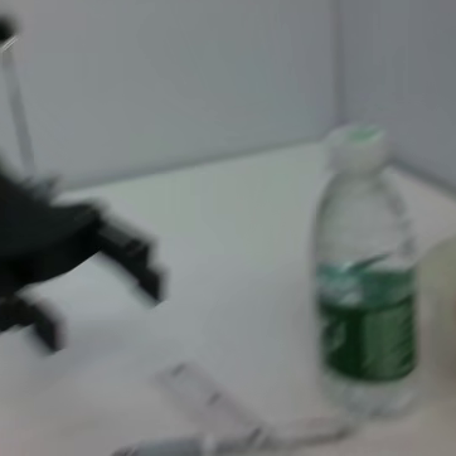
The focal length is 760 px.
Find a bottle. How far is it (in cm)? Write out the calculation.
Pixel: (363, 228)
Edge pixels: (358, 125), (373, 418)
Size in pixels = √((373 − 358)² + (418 − 125)²) = 293 px
True size ≈ 18.1 cm
Distance = focal length × true size ÷ size in pixels = 760 × 18.1 ÷ 293 = 46.9 cm
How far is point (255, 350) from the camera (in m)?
0.549
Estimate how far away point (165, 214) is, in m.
0.802
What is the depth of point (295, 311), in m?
0.594
